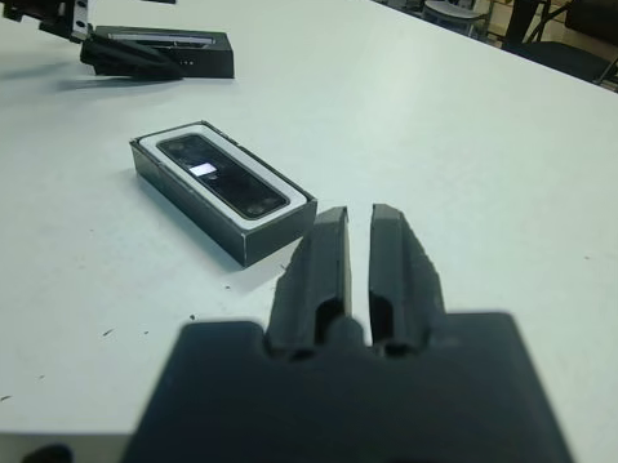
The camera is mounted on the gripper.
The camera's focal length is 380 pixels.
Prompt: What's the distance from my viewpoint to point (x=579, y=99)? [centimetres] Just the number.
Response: 43.9

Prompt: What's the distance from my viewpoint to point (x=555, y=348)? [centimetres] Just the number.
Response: 17.3

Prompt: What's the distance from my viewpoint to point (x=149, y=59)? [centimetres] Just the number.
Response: 34.2

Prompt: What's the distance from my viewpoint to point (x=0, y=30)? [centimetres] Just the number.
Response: 40.5

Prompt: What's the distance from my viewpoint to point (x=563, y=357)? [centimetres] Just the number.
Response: 17.0

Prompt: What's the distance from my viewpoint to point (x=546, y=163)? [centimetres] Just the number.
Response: 31.1

